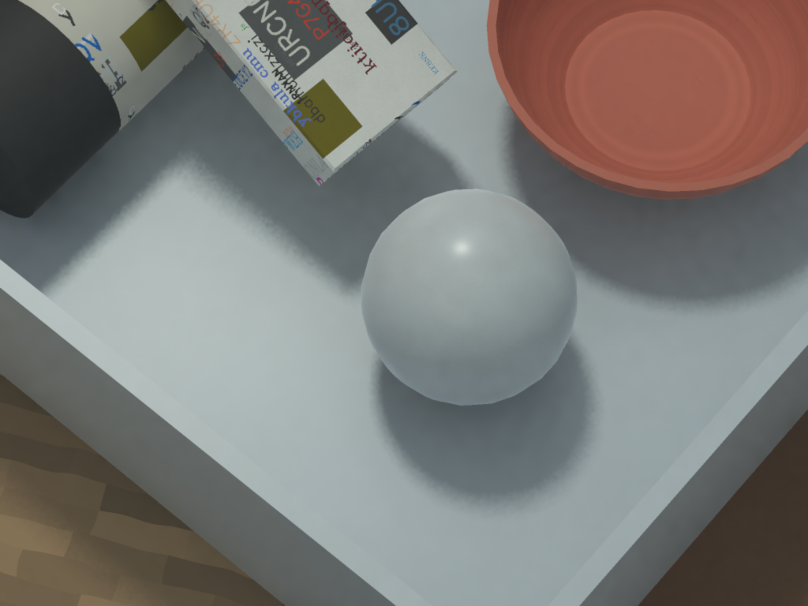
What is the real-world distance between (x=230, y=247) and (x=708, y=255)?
155 millimetres

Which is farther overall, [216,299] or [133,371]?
[216,299]

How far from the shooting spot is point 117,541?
3.012ft

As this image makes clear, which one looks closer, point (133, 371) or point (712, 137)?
point (133, 371)

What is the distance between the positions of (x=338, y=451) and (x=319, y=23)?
134 mm

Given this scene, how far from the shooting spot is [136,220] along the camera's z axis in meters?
0.964

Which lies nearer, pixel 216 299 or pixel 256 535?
pixel 256 535

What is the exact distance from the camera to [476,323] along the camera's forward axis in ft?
2.902

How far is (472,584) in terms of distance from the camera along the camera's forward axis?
0.910 meters

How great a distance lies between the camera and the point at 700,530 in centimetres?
91.9

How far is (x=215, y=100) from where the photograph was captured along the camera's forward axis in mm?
984

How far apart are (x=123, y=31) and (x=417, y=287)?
13.1 centimetres

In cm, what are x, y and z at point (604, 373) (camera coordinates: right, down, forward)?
(6.3, 2.2, 94.3)

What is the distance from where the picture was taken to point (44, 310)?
86.9 cm

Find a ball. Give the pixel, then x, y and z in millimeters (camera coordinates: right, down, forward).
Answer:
(469,297), at (19, -2, 883)

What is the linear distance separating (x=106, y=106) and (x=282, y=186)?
6.9cm

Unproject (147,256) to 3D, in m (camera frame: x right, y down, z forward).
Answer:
(-0.083, -0.015, 0.958)

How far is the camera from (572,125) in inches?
38.43
